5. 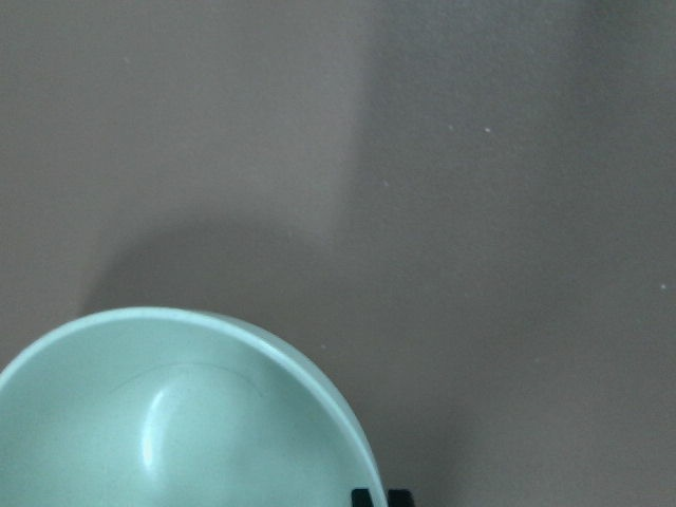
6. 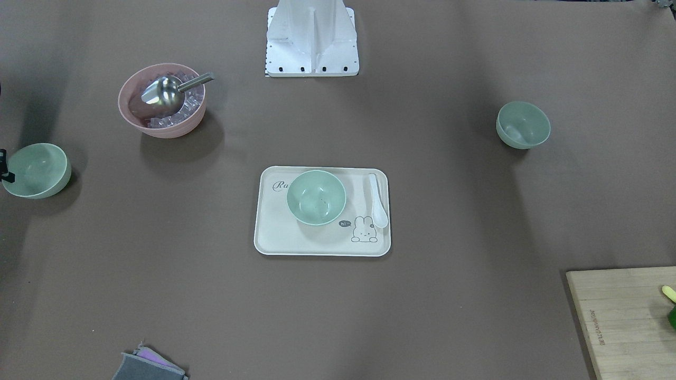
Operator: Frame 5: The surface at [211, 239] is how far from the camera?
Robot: approx. 19.1 centimetres
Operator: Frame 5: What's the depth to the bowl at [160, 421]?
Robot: approx. 19.3 centimetres
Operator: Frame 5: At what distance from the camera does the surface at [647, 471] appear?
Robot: approx. 17.7 centimetres
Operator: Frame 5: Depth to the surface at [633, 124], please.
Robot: approx. 17.0 centimetres
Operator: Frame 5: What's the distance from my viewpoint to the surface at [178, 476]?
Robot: approx. 19.4 centimetres
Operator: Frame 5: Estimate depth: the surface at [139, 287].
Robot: approx. 19.6 centimetres
